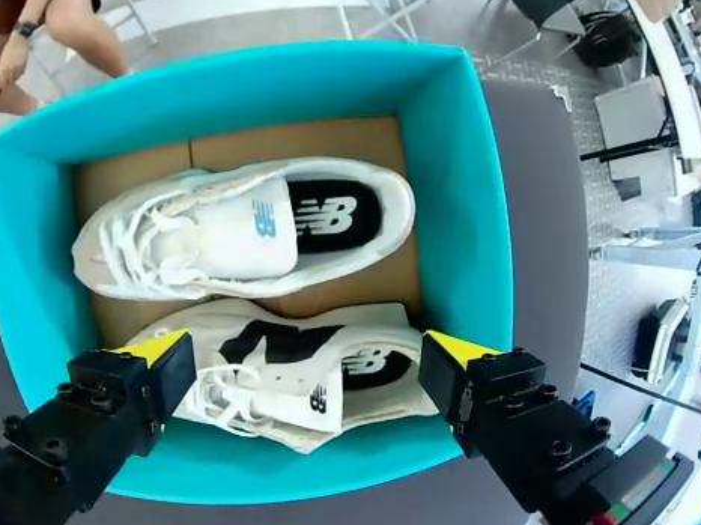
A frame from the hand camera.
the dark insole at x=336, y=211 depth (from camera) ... 26 centimeters.
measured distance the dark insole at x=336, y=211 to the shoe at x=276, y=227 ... 7 centimeters.
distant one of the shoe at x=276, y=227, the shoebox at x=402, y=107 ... The shoebox.
